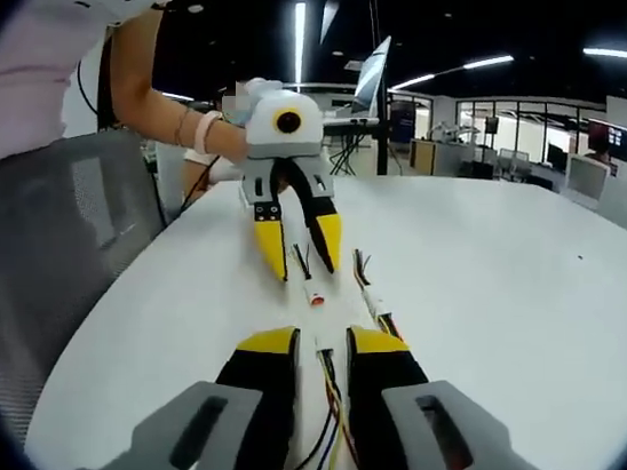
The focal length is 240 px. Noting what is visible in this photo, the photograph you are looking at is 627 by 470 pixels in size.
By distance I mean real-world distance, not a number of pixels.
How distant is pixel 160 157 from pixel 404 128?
19.070 feet

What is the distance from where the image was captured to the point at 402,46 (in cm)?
336.4

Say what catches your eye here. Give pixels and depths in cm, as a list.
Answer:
- white JST connector (315, 293): 18.5 cm

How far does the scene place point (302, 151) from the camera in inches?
8.92

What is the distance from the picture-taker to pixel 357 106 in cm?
69.8

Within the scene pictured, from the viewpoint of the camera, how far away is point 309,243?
0.888 ft

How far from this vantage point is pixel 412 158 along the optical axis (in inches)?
193.62

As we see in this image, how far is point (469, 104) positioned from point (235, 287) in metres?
7.054

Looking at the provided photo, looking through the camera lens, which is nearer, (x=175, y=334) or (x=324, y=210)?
(x=175, y=334)

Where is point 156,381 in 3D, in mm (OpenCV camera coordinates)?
(-94, 89, 102)

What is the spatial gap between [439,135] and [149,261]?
5866 millimetres

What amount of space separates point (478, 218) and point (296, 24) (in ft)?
13.085

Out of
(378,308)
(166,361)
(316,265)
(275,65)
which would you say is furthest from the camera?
(275,65)

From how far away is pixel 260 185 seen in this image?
0.706 ft

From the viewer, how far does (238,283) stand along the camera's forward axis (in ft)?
0.662

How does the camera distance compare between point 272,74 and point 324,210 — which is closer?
point 324,210

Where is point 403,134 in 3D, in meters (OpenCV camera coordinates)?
(2.238, -2.488, 5.329)

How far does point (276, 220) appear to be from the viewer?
0.625ft
